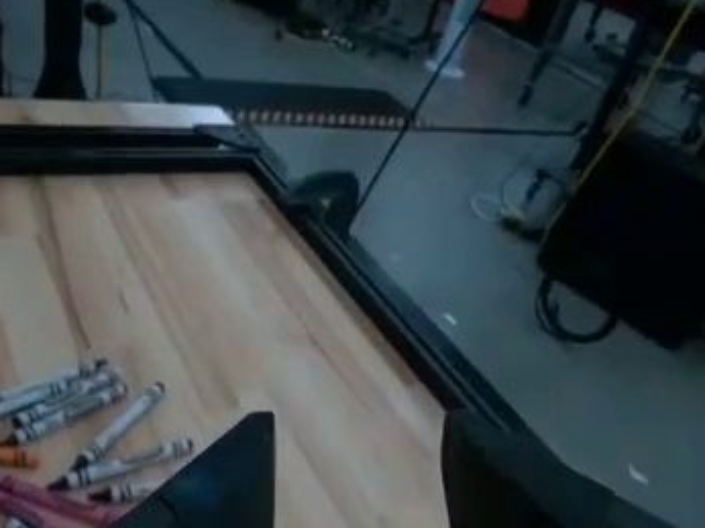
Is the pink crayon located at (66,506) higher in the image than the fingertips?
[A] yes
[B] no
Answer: B
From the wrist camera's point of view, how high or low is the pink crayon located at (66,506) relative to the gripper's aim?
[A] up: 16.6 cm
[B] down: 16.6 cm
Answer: B
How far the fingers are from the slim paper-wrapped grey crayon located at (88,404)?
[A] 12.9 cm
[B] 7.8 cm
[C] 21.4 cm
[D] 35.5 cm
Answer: D
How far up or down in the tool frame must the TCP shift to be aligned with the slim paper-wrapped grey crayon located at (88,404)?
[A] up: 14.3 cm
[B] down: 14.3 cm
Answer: B
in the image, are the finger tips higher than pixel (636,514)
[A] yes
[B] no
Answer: A
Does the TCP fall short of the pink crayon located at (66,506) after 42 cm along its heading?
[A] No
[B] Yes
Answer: A
